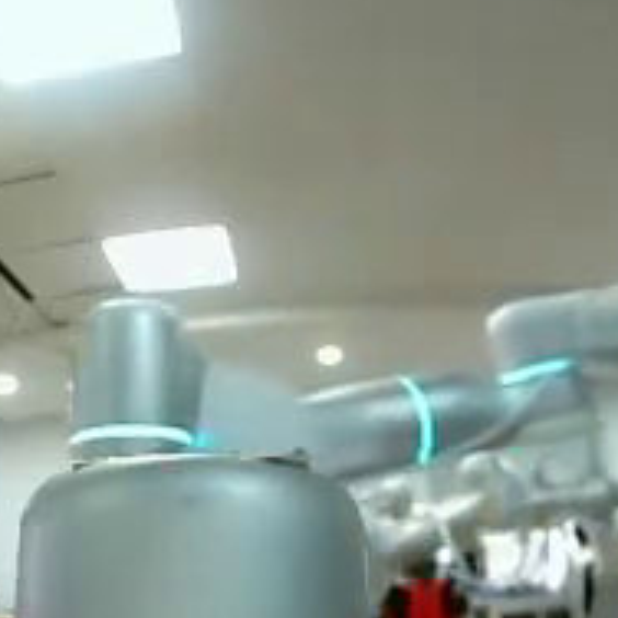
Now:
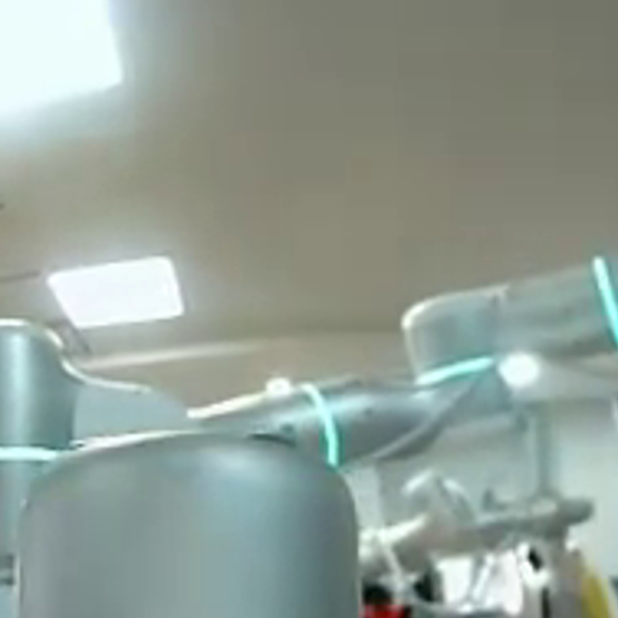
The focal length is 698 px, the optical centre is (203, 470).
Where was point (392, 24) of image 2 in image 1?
[452, 0]
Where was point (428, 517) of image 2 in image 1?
[482, 495]
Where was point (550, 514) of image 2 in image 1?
[599, 495]
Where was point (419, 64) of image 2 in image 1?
[477, 40]
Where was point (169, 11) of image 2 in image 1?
out of view
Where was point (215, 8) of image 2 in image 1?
out of view
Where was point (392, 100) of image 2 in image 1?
[450, 75]
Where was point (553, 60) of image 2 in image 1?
[611, 41]
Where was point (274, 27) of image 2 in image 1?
[333, 1]
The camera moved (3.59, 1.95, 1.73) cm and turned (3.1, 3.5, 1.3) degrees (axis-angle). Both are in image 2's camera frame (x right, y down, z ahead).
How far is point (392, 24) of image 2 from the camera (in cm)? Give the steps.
Same point in image 1: (452, 0)
Lens distortion: too large to triangulate
Depth ≈ 182.5 cm
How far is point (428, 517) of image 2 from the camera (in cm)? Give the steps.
Same point in image 1: (482, 495)
Lens distortion: too large to triangulate
Depth ≈ 159.3 cm
